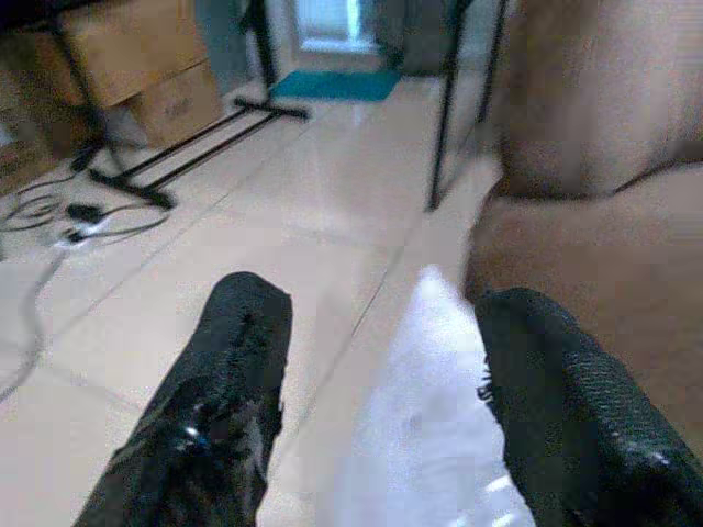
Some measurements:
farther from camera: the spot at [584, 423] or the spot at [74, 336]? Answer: spot at [74, 336]
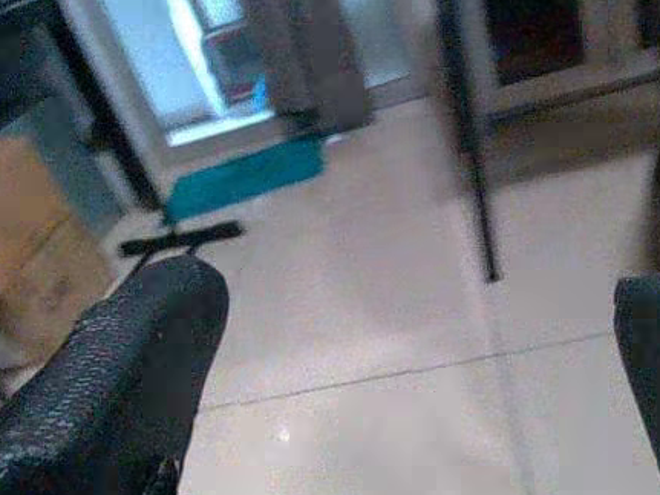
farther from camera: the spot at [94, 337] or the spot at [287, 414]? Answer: spot at [287, 414]
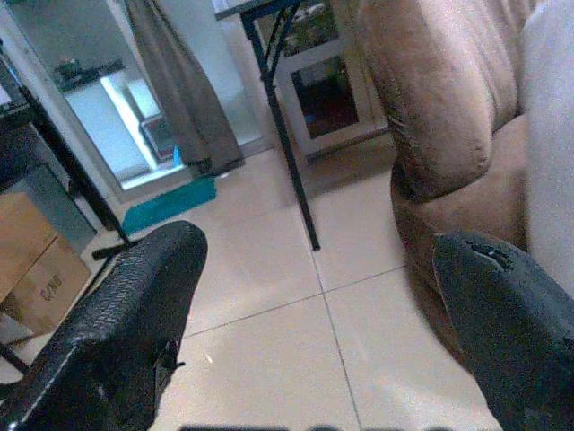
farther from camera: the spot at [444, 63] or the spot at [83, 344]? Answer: spot at [444, 63]
